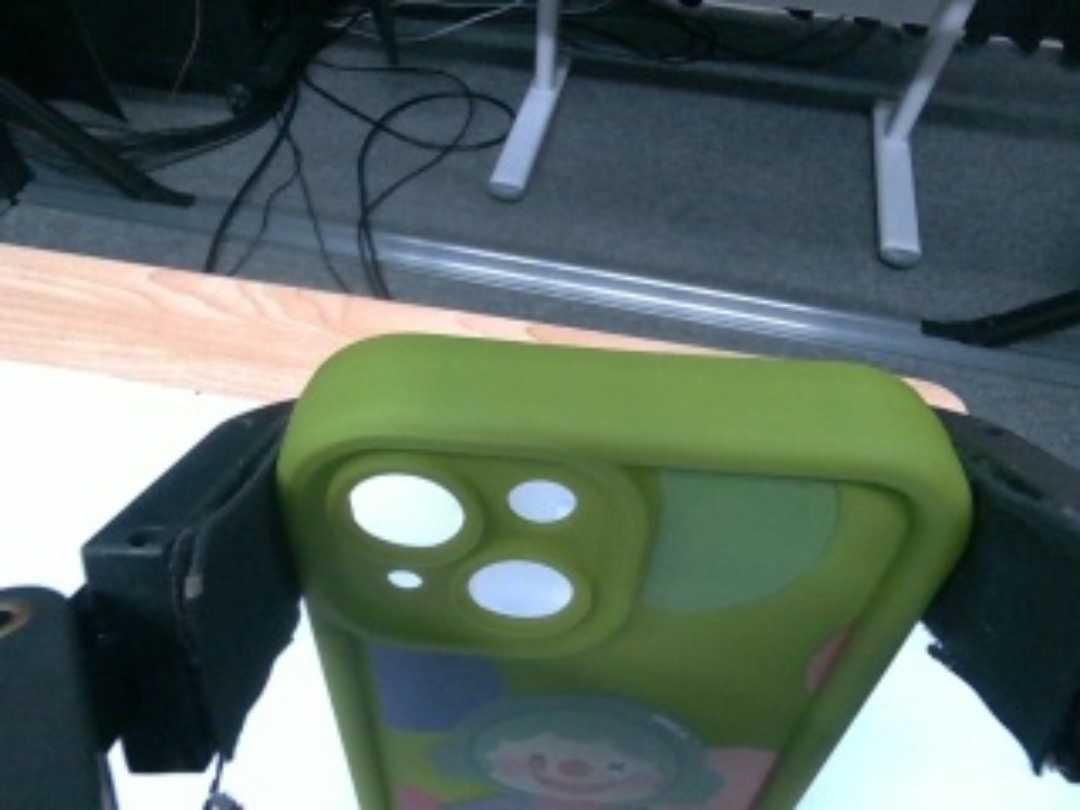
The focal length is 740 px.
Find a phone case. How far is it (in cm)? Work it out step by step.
Pixel: (629, 545)
Edge pixels: (302, 572), (946, 572)
Size in the image = 946 - 302 = 644 px
Actual size ≈ 7.0 cm
Distance = focal length · actual size / size in the image = 740 · 7.0 / 644 = 8.0 cm
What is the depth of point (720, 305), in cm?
129.3
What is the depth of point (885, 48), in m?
1.751
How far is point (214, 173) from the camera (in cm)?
146.9
